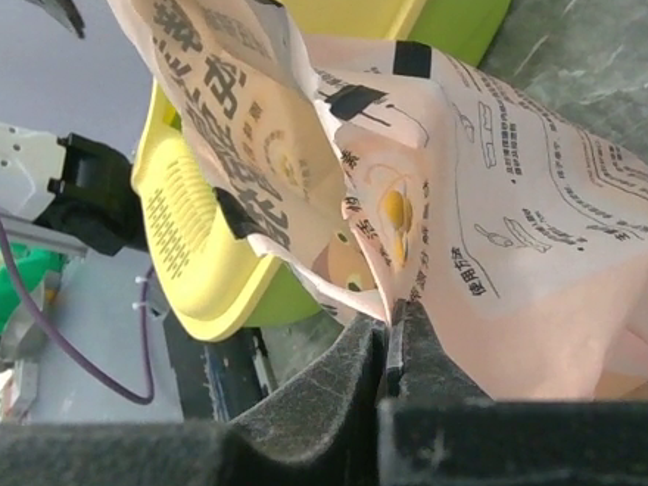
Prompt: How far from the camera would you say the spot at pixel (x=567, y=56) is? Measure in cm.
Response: about 35.3 cm

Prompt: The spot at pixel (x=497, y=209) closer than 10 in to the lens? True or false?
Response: true

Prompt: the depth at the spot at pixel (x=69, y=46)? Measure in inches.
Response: about 33.0 in

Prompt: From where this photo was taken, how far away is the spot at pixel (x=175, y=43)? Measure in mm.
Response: about 151 mm

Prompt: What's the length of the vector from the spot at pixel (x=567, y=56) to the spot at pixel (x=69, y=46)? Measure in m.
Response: about 0.677 m

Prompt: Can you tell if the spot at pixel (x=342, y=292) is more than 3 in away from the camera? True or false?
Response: true

